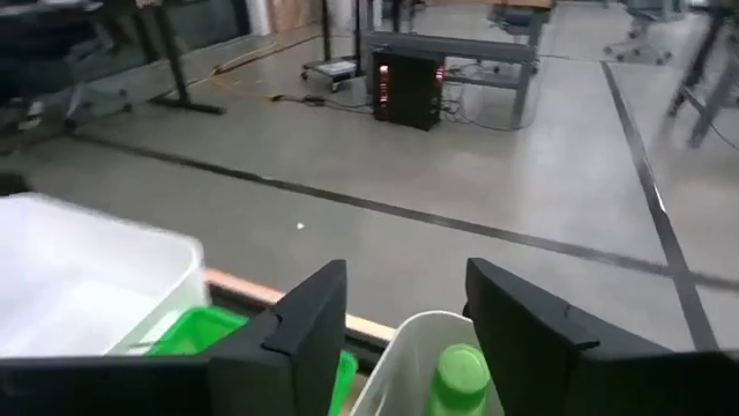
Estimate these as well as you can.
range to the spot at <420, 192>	2.03 m
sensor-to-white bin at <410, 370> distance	0.20 m
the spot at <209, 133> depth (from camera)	2.64 m
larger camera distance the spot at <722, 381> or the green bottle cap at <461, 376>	The green bottle cap at <461, 376>
